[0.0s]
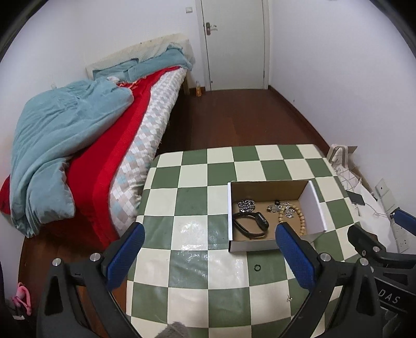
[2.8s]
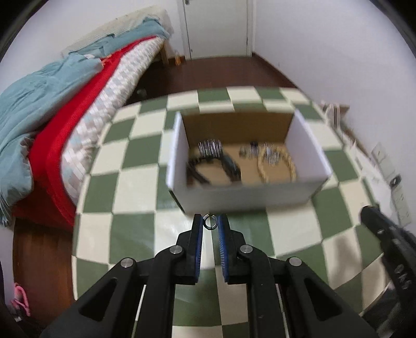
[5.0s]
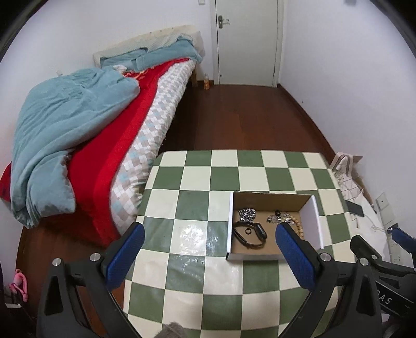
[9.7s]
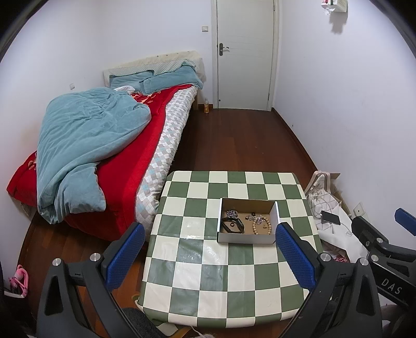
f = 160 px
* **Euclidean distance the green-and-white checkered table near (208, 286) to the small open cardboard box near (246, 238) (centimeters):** 17
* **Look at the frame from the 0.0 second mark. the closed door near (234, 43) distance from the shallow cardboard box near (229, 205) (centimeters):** 218
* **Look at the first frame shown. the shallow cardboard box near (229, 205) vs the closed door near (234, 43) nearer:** shallow cardboard box
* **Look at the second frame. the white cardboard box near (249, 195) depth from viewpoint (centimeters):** 16
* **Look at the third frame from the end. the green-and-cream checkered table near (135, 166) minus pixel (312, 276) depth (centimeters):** 21
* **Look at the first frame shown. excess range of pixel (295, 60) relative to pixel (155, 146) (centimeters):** 59
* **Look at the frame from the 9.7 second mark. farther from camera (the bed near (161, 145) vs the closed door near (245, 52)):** closed door
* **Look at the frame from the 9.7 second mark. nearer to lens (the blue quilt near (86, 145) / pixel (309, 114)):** blue quilt near (86, 145)
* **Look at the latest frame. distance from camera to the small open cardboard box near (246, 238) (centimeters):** 40
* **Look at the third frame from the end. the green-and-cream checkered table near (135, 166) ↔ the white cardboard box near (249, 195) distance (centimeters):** 19
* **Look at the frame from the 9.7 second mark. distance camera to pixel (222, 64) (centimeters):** 188
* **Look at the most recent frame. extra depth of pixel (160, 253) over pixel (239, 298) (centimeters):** 10
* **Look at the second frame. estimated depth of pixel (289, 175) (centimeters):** 22
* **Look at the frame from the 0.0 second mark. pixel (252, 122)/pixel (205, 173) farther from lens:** pixel (252, 122)
